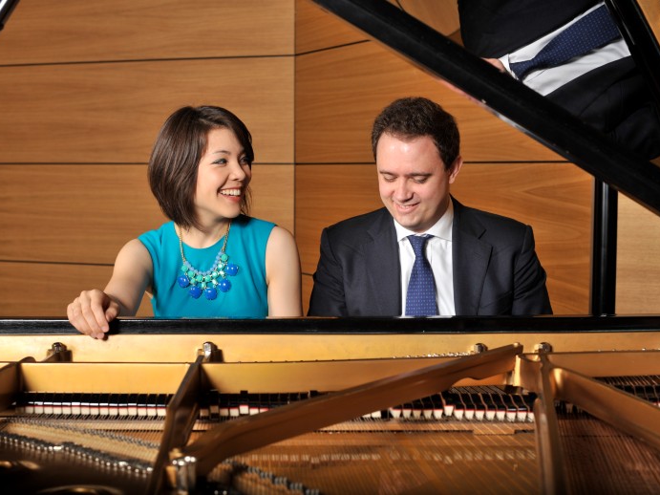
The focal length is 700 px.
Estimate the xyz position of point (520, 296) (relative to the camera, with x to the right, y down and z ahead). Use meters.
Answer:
(0.61, 0.16, 2.27)

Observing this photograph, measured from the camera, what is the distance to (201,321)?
1.38m

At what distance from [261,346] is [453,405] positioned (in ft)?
1.26

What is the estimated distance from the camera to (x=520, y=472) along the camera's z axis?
111 centimetres

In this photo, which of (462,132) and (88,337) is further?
(462,132)

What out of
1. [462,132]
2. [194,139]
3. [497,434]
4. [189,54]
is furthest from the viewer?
[189,54]

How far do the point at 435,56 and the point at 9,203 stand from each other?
13.2ft

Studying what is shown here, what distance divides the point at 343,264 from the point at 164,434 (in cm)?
138

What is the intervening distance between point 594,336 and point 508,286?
2.76 ft

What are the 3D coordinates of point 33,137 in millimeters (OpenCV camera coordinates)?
(-1901, -708, 4440)

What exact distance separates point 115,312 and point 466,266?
1.24 meters

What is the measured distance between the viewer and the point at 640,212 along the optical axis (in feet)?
9.55

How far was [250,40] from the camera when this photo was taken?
4123 mm

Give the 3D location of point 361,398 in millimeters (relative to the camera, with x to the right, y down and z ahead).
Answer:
(50, 240, 1115)

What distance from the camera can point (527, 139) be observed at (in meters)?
3.41

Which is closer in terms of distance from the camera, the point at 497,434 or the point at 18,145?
the point at 497,434

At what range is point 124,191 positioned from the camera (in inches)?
171

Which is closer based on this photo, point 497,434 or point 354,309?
point 497,434

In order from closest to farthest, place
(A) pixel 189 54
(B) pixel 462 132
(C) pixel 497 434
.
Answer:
(C) pixel 497 434, (B) pixel 462 132, (A) pixel 189 54

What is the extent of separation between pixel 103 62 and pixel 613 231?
312 centimetres

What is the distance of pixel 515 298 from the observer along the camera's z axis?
227 centimetres

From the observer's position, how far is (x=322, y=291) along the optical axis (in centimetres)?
237

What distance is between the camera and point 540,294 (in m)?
2.25
